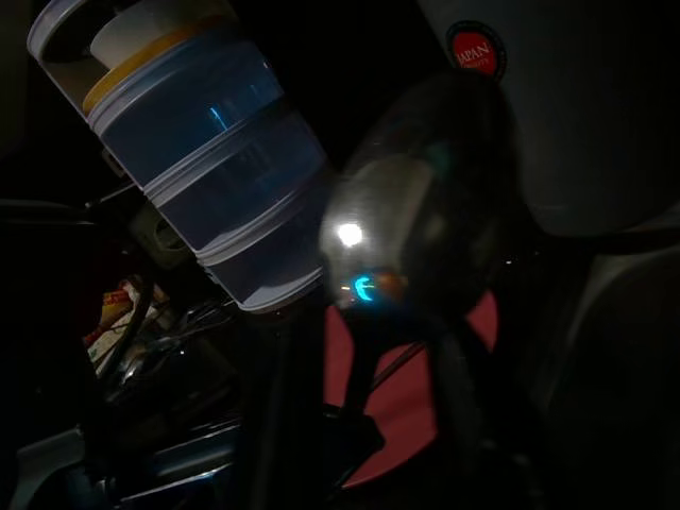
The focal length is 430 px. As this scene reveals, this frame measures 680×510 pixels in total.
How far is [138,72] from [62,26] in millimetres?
97

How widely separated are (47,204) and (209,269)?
38.3 cm

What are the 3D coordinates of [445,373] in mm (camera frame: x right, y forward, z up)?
(20, 81, -24)

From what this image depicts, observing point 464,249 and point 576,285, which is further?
point 576,285

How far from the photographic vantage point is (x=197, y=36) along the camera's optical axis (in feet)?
1.59

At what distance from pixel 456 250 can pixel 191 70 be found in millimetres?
480

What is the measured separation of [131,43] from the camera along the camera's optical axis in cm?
47.4

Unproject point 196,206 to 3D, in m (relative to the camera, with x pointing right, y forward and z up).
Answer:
(-0.171, 0.508, 0.048)

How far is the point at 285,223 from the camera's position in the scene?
52.0cm

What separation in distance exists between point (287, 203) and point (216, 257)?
109 mm

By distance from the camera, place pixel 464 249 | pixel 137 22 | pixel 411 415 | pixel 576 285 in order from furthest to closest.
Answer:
pixel 137 22 > pixel 576 285 > pixel 411 415 > pixel 464 249

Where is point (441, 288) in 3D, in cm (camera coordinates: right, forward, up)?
(2.1, 8.7, -0.8)

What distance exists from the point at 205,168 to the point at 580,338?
408mm

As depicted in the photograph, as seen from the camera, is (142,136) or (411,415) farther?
(142,136)

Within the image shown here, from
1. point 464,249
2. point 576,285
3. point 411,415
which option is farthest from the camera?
point 576,285

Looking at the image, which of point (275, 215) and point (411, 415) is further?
point (275, 215)

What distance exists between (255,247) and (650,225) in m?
0.39

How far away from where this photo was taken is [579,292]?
319 mm

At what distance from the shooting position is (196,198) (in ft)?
1.65

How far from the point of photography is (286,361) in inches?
3.27

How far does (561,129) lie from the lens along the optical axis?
0.29 m

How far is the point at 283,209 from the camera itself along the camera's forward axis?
0.52 metres

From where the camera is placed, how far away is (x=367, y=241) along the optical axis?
0.09 meters
